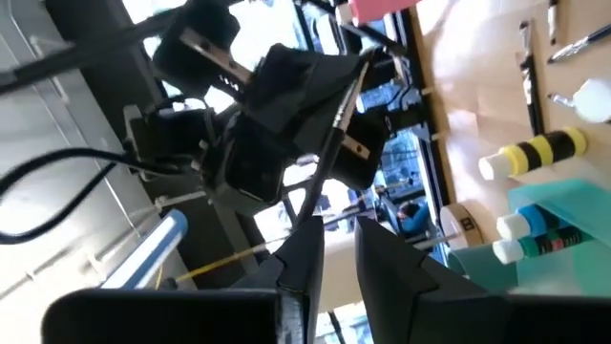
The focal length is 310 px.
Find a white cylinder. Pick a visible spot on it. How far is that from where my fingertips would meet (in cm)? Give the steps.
Where the fingertips would meet: pixel (337, 229), depth ~ 11.0 cm
White cylinder: pixel (512, 225), depth ~ 33.2 cm
Forward = object depth - fingertip depth = 33.2 - 11.0 = 22.2 cm
Right of the fingertips ~ 21.1 cm
Down from the fingertips ~ 3.5 cm
Total distance = sqrt(forward**2 + right**2 + down**2) = sqrt(22.2**2 + 21.1**2 + 3.5**2) = 30.8 cm
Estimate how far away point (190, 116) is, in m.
0.268
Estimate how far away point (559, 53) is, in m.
0.311
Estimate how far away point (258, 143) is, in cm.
23.8
